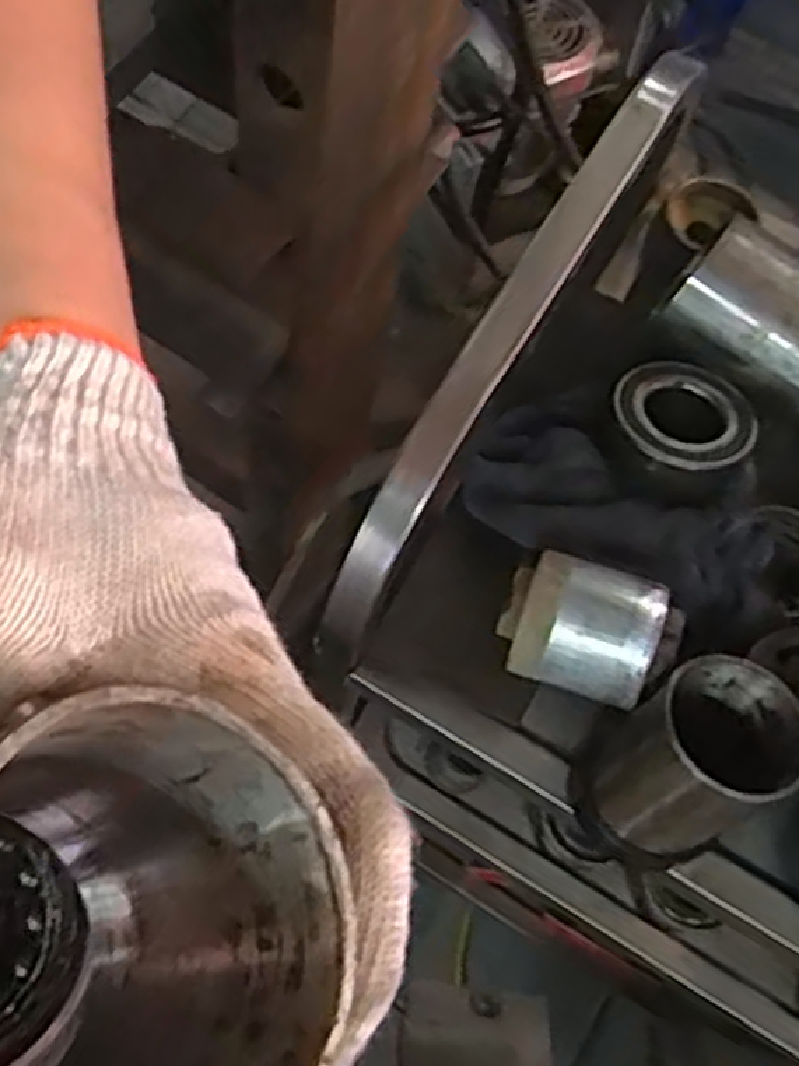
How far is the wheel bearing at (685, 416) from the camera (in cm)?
57.1
